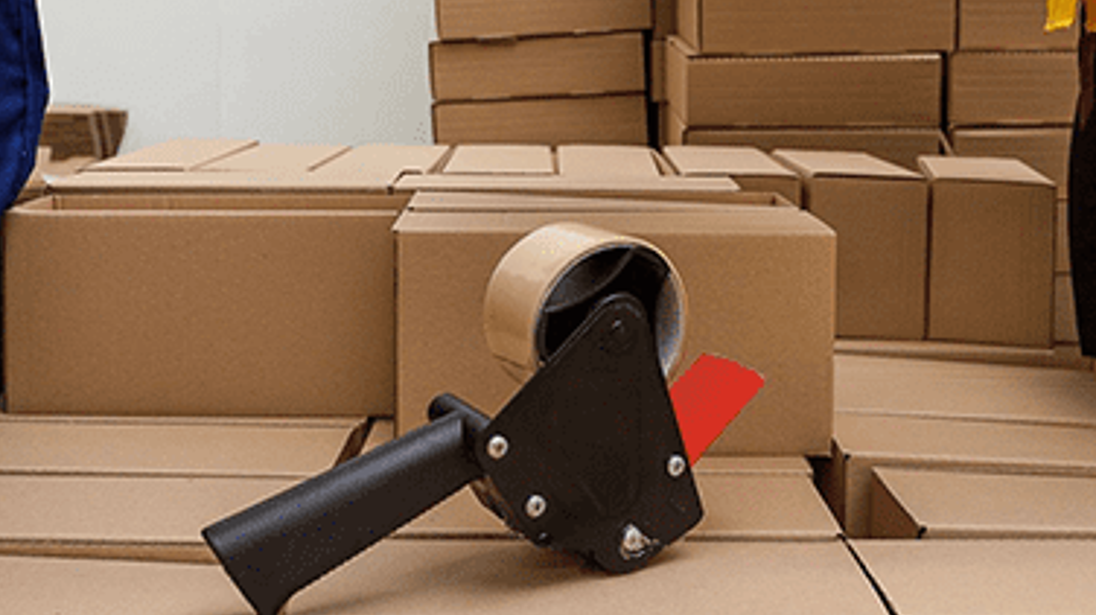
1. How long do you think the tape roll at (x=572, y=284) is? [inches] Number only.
3.7
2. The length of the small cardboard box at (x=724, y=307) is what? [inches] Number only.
9.3
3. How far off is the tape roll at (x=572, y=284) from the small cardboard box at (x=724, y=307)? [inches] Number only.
5.9
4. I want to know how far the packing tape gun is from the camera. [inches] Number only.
37.3
